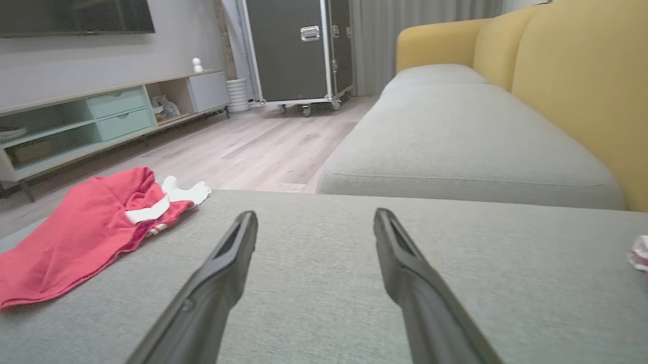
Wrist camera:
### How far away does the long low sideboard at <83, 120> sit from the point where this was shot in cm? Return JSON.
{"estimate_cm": 180}

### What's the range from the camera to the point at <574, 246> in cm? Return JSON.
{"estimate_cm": 28}

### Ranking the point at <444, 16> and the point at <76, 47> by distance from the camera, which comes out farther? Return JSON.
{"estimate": "point at <444, 16>"}

